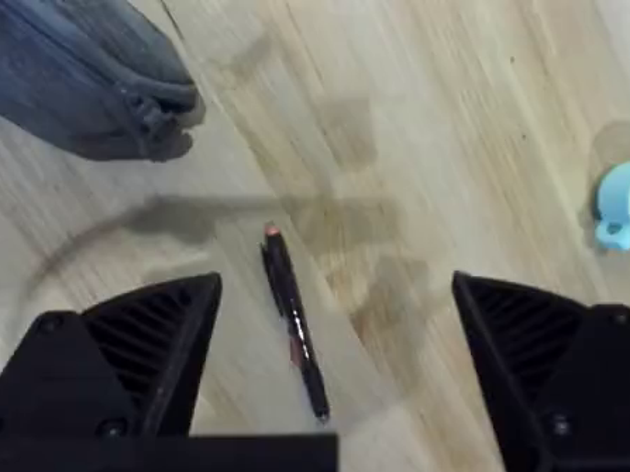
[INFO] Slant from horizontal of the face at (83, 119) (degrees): 63 degrees
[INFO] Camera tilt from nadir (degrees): 16 degrees
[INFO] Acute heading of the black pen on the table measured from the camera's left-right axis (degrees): 75 degrees
